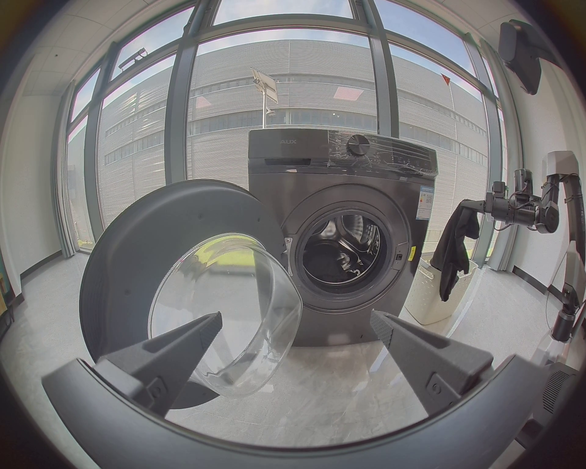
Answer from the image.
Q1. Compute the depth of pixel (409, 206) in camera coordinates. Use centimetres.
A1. Approximately 42.2 centimetres.

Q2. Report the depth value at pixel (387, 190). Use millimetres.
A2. Approximately 410 millimetres.

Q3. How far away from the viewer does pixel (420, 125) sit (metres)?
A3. Approximately 0.832 metres.

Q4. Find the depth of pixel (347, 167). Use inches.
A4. Approximately 15.5 inches.

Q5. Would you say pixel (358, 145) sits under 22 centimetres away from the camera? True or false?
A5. False.

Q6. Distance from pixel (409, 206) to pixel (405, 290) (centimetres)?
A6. Approximately 33.3 centimetres.

